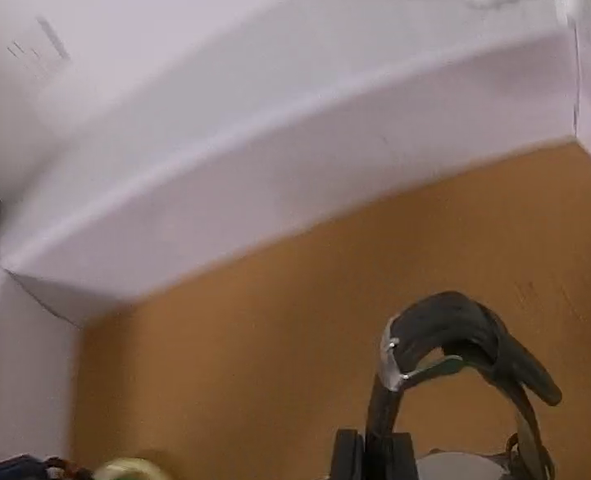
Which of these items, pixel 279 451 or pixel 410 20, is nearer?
pixel 279 451

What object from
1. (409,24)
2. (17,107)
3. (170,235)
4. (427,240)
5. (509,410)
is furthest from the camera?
(17,107)

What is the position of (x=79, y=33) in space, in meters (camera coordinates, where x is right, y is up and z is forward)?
(-0.346, 0.328, 0.691)

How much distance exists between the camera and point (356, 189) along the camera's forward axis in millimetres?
348

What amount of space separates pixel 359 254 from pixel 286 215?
0.201 feet

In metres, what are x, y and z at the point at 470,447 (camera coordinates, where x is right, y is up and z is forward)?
(0.085, -0.101, 0.220)

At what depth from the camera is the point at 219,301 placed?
1.130 feet

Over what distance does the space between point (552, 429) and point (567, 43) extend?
0.237 meters

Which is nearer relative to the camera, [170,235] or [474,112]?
[474,112]

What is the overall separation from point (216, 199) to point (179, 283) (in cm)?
7.6

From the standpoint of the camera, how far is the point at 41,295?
36.5 cm

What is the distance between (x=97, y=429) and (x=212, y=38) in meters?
0.664

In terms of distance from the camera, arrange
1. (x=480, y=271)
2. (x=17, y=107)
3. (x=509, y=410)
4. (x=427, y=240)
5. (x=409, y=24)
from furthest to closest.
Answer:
(x=17, y=107) > (x=409, y=24) > (x=427, y=240) > (x=480, y=271) > (x=509, y=410)

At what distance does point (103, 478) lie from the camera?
0.905 feet

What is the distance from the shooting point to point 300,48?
2.079 feet

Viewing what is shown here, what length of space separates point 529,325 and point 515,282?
0.032m

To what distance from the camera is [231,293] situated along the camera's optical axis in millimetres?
346

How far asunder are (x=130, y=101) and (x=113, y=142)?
0.118m

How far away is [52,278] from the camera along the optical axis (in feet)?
1.174

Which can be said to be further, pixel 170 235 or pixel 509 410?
pixel 170 235

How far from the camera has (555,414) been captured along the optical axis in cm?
21.4

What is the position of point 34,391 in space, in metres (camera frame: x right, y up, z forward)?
(-0.197, -0.103, 0.323)

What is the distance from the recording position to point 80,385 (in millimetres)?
344
